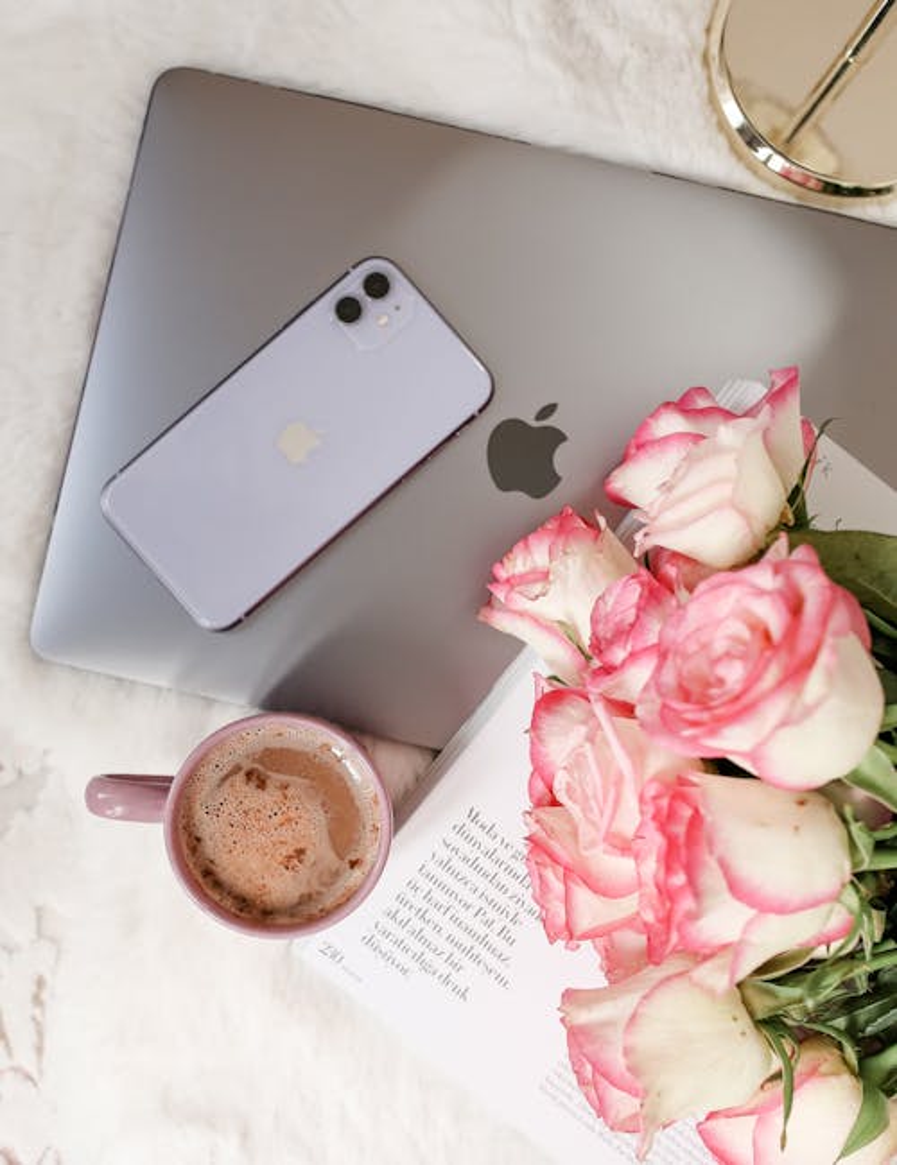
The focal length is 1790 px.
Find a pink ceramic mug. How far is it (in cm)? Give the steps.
Position in the image: (171, 802)
Edges: (85, 798), (390, 823)
Size in pixels = sqrt((390 - 85)**2 + (823 - 798)**2) = 306 px
Physical size ~ 12.3 cm
Depth = focal length * physical size / size in pixels = 1790 * 12.3 / 306 = 72.0 cm
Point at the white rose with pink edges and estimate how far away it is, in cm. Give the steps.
Position in the image: (714, 472)
Edges: (635, 540), (799, 413)
Size in pixels = sqrt((799 - 635)**2 + (540 - 413)**2) = 207 px
Physical size ~ 6.0 cm
Depth = focal length * physical size / size in pixels = 1790 * 6.0 / 207 = 51.9 cm
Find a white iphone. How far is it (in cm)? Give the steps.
Position in the image: (295, 445)
Edges: (155, 570), (438, 316)
Size in pixels = sqrt((438 - 155)**2 + (570 - 316)**2) = 380 px
Physical size ~ 15.9 cm
Depth = focal length * physical size / size in pixels = 1790 * 15.9 / 380 = 74.9 cm
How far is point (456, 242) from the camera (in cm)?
75.3
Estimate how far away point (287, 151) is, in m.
0.75
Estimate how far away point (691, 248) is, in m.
0.75
